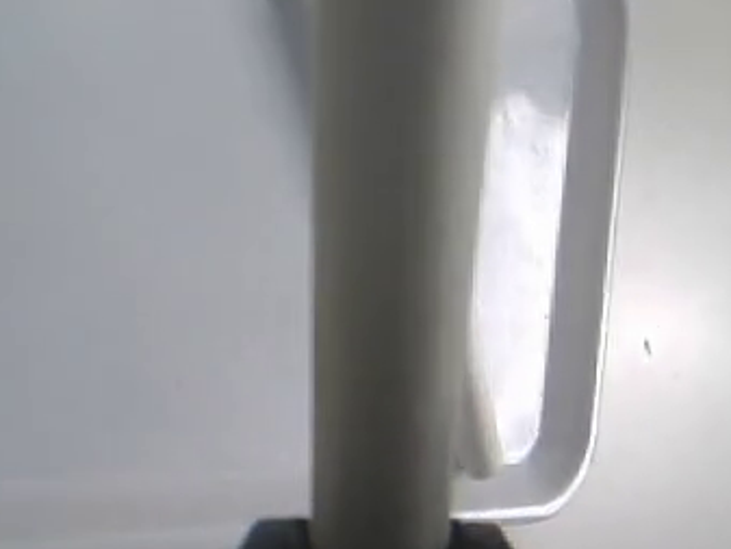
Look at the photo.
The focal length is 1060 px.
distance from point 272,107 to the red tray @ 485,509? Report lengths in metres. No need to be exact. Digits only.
red tray not visible
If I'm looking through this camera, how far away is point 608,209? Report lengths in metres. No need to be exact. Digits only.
0.37
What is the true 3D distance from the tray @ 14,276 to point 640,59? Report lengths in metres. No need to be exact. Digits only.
0.25
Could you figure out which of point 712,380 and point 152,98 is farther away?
point 712,380
